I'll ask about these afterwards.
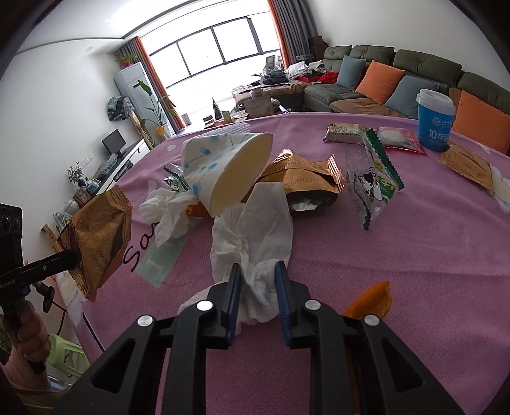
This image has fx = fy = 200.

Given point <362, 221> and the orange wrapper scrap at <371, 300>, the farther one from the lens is point <362, 221>.
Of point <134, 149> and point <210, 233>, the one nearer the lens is point <210, 233>.
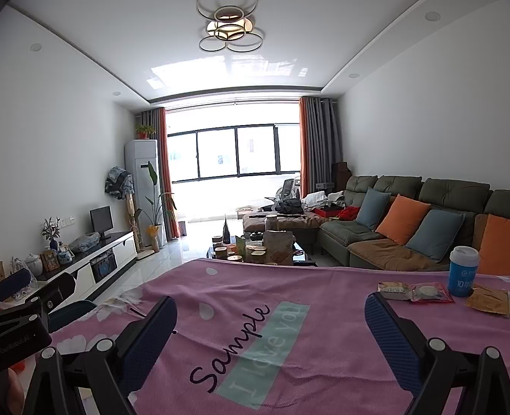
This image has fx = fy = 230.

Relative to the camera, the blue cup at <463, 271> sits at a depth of 0.24 meters.
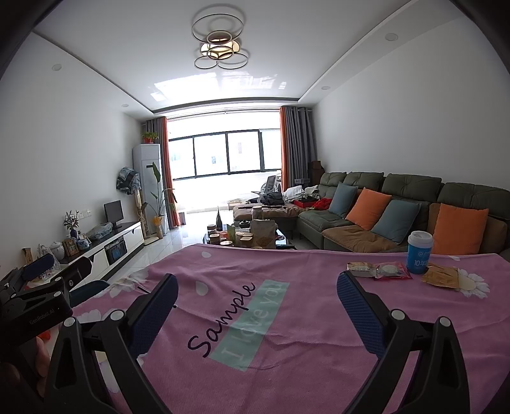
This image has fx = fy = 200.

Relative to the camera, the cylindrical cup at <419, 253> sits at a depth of 0.27 meters.
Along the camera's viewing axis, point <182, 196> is 4.73 meters out.
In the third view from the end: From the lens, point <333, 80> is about 1.66 meters away.
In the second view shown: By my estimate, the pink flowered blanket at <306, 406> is 0.14 meters from the camera.
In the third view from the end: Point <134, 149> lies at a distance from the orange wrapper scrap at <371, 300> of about 2.91 meters.
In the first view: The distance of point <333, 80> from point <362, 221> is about 2.34 meters.
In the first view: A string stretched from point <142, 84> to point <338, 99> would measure 2.89 meters.
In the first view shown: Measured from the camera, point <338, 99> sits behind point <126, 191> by 1.01 meters.
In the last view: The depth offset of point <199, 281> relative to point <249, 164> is -4.68 meters.
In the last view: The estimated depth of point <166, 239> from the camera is 3.02 meters.
